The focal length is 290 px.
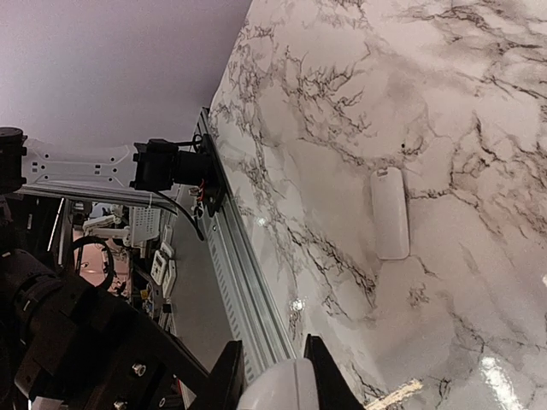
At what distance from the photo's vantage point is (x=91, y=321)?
10.8 cm

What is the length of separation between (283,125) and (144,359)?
0.281 m

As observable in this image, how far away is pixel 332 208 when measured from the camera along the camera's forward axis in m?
0.244

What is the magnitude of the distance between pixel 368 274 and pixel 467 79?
0.148 metres

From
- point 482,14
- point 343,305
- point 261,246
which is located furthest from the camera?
point 261,246

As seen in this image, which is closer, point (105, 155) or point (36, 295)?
point (36, 295)

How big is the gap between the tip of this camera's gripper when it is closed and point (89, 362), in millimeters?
90

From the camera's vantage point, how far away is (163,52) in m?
0.553

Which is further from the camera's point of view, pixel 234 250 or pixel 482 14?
pixel 234 250

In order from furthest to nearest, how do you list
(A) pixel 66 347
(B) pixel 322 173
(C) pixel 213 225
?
(C) pixel 213 225 > (B) pixel 322 173 > (A) pixel 66 347

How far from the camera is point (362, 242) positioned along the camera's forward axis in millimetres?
209

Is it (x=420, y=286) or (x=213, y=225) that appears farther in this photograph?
(x=213, y=225)

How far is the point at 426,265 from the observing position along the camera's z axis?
0.158m

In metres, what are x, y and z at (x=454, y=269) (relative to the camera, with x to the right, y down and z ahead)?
(0.107, 0.038, 0.142)

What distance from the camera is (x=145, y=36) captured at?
516 mm

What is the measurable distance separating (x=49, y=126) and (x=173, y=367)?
2.363 ft

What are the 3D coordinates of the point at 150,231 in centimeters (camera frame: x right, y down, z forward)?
(-43.3, 10.5, 104.1)

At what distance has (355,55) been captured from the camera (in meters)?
0.230

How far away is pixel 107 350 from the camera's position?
0.368ft

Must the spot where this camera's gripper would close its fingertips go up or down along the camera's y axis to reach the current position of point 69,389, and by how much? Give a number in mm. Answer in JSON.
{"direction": "down", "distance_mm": 35}

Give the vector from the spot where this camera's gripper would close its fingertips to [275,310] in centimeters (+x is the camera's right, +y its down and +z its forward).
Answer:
(0.7, 6.4, 20.7)

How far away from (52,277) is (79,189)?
66.4 centimetres

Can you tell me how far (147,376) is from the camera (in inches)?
4.60

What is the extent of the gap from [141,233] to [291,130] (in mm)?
902

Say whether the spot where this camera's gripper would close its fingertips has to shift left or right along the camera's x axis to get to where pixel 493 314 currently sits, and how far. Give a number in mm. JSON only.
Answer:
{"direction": "right", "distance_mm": 116}

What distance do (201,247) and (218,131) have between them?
22.3 centimetres

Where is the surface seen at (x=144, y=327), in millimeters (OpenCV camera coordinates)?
(-57, 58, 121)
